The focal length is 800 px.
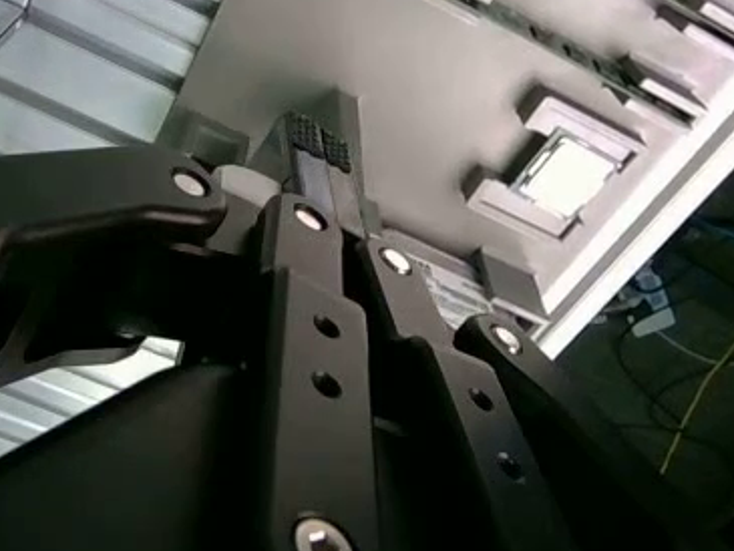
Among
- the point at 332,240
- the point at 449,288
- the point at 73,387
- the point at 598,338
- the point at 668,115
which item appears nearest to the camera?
the point at 332,240

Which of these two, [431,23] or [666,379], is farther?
[666,379]

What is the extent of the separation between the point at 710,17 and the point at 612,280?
0.154 m

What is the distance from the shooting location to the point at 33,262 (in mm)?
87

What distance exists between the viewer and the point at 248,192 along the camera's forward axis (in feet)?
0.433

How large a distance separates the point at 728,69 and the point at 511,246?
0.412 ft

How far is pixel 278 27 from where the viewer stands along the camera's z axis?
343mm

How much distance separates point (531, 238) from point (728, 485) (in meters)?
1.662

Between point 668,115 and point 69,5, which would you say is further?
point 668,115

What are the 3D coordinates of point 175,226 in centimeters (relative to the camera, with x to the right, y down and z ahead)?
(-2.6, -0.7, 10.4)

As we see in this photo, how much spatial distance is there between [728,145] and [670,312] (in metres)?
1.172

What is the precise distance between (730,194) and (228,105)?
1.183 m

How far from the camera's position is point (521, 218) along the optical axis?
0.398 metres

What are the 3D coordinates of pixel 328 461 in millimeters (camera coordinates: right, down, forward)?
(-4, 17, 75)

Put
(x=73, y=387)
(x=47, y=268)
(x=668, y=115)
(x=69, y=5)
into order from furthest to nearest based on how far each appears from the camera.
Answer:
(x=73, y=387)
(x=668, y=115)
(x=69, y=5)
(x=47, y=268)

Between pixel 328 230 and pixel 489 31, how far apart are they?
0.255 m

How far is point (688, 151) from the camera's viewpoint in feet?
1.308

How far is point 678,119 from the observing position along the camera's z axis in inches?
14.16

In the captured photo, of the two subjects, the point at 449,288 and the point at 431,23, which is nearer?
the point at 431,23

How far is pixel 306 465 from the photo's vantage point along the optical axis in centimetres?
7.3

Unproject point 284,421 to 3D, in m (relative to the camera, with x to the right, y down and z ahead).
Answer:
(-0.008, 0.014, 0.076)

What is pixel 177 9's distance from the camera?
0.340 m

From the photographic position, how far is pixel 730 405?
169.1 centimetres
